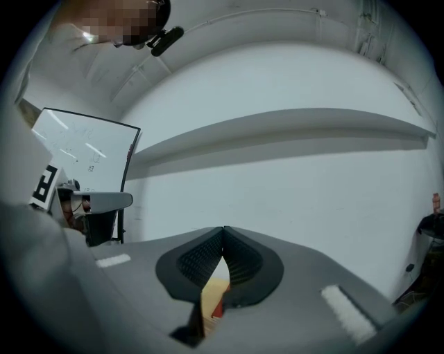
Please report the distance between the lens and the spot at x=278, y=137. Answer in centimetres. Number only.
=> 50
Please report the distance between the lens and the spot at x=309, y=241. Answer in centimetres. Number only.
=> 32
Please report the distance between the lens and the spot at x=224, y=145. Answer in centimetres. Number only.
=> 59
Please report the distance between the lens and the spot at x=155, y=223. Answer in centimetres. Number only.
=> 60
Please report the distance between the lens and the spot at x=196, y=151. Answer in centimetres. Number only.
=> 65
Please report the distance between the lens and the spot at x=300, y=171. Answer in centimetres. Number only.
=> 42
